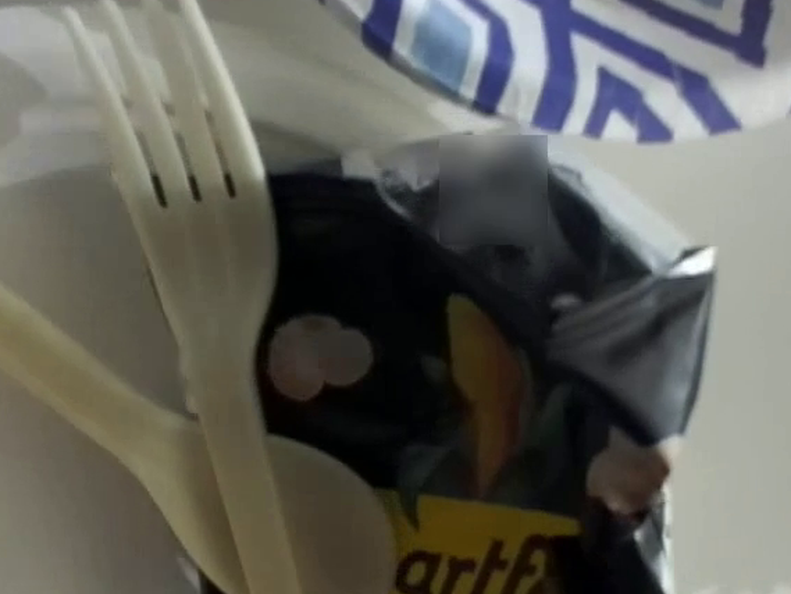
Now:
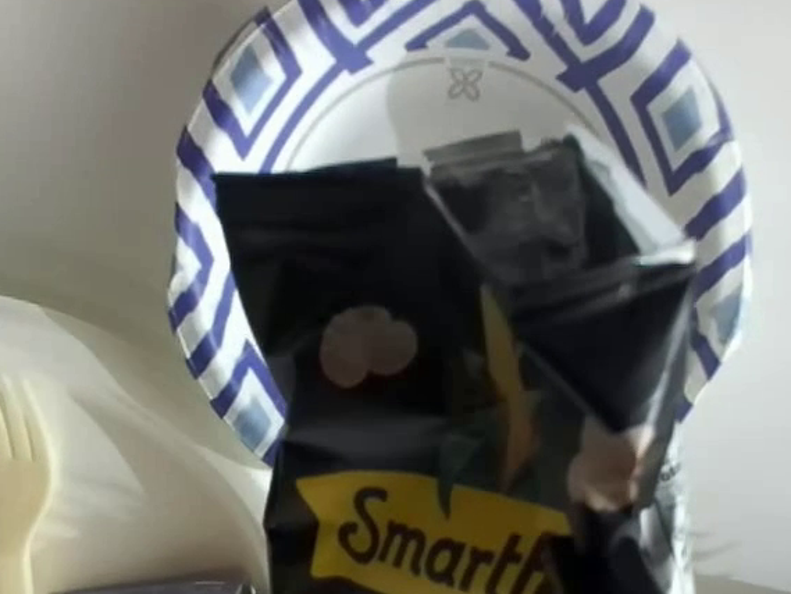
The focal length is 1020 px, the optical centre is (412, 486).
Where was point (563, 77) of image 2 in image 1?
out of view
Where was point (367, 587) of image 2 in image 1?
moved
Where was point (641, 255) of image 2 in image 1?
moved
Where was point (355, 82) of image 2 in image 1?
out of view
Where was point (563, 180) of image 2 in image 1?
moved
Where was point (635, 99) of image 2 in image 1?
out of view
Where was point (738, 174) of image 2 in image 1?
out of view
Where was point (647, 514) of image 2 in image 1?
moved
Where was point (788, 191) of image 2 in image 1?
out of view
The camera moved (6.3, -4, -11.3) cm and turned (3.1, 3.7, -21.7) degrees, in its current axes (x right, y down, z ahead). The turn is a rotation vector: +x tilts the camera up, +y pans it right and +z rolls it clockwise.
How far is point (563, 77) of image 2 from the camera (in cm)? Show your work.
In image 1: out of view, so can't triangulate
Estimated depth ≈ 26.0 cm
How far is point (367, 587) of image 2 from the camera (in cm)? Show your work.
In image 1: it moved, so can't triangulate
Estimated depth ≈ 16.8 cm
